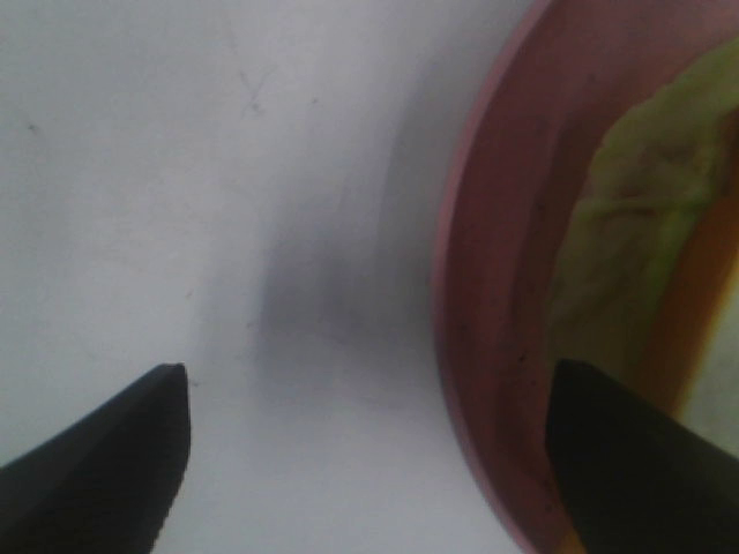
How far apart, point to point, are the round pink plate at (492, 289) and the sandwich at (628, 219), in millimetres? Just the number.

41

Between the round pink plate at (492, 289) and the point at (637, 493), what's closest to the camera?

point at (637, 493)

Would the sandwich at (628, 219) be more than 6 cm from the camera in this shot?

Yes

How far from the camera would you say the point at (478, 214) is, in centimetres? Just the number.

16.3

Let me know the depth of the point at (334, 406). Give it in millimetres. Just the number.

174

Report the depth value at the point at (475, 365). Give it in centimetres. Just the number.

16.7

